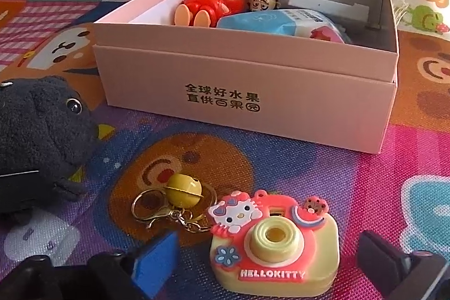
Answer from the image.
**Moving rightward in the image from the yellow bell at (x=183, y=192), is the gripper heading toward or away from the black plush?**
away from

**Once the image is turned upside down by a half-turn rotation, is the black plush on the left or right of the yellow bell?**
right

